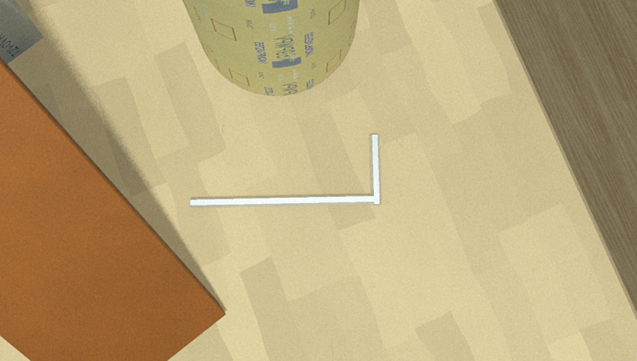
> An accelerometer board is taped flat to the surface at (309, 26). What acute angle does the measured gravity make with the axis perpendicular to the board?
About 90°
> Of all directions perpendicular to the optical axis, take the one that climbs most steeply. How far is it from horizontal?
About 9°
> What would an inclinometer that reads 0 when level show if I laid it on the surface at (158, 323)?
About 46°
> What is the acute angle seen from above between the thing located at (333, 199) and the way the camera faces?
About 88°
